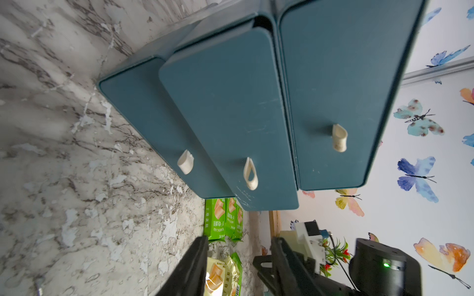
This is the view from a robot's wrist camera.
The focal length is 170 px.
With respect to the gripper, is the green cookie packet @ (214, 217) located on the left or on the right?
left
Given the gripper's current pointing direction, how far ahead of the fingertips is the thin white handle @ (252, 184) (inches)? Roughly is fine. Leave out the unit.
2
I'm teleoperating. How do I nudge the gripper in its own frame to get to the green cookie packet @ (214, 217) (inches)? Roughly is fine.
left: 2, down: 5, forward: 5
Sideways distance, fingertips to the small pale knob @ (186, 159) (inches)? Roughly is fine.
left: 2
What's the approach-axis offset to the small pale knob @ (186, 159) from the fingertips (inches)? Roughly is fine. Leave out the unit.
3
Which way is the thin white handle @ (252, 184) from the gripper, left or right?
right
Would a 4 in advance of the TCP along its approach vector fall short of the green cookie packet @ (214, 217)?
yes
